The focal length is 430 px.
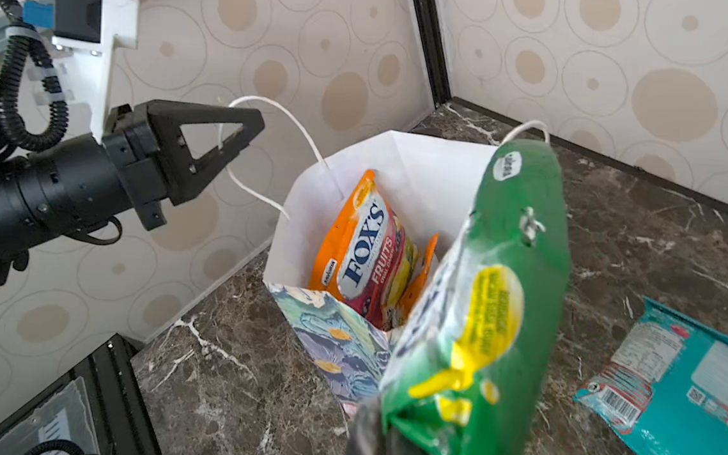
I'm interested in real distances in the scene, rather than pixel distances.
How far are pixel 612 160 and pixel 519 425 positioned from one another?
27.59 inches

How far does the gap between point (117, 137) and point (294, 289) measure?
0.15 m

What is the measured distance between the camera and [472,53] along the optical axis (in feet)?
2.56

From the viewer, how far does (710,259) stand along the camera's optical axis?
509 millimetres

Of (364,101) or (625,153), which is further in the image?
(364,101)

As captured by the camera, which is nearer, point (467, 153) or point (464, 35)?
point (467, 153)

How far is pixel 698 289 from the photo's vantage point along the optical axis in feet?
1.62

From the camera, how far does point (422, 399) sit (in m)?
0.09

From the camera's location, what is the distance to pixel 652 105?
57.2 centimetres

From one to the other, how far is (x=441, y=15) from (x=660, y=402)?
26.20 inches

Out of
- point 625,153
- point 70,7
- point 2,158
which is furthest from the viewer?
point 625,153

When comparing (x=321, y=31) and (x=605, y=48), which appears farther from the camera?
(x=321, y=31)

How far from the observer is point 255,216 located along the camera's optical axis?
0.79 meters

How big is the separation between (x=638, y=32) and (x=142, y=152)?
0.59 meters

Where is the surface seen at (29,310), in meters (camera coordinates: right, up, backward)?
(-0.459, -0.102, -0.632)

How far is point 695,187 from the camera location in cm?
59.7

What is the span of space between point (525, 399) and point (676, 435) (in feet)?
1.37

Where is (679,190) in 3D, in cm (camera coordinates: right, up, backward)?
(44.9, 5.0, -58.5)

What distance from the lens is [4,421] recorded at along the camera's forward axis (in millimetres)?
683

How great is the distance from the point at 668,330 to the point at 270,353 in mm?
481

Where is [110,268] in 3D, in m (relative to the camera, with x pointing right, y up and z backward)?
(-0.376, -0.053, -0.673)

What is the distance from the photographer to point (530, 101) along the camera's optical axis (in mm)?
744

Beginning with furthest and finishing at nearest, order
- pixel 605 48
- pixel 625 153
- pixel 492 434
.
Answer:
pixel 625 153 > pixel 605 48 > pixel 492 434
